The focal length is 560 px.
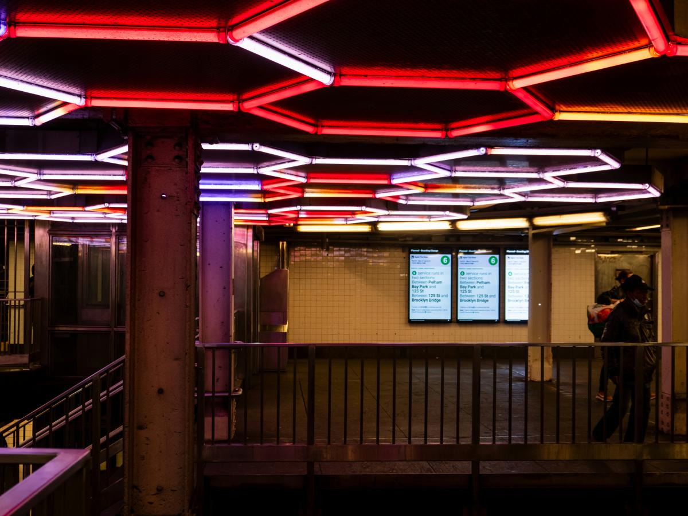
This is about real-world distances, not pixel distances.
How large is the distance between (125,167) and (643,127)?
196 inches

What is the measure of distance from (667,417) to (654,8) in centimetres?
565

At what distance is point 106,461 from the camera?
4789mm

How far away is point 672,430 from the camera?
479 cm

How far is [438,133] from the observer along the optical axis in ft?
13.9

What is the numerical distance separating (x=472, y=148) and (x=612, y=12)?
89.2 inches

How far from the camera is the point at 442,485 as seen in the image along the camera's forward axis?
4.90 metres

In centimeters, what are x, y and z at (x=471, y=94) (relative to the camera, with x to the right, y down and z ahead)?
(83, -106, 360)

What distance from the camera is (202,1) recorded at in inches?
99.3

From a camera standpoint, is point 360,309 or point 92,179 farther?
point 360,309

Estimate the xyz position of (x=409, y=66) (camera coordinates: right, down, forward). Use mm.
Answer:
(381, -1112, 3219)

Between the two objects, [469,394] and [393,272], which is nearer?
[469,394]

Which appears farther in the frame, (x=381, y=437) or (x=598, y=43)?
(x=381, y=437)

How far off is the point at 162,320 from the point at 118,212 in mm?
5735

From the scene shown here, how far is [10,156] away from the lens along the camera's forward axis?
4961 millimetres

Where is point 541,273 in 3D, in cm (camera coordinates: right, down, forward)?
(355, 27, 998)

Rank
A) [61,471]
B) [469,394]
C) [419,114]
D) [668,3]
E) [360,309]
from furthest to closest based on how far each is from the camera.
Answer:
[360,309], [469,394], [419,114], [668,3], [61,471]

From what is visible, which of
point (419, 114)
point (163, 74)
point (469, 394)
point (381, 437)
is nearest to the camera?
point (163, 74)

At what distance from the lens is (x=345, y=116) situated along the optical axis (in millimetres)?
4156

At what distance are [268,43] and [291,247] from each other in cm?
993

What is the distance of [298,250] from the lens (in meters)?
12.7

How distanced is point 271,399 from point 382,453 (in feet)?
11.6

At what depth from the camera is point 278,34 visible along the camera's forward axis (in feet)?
9.12
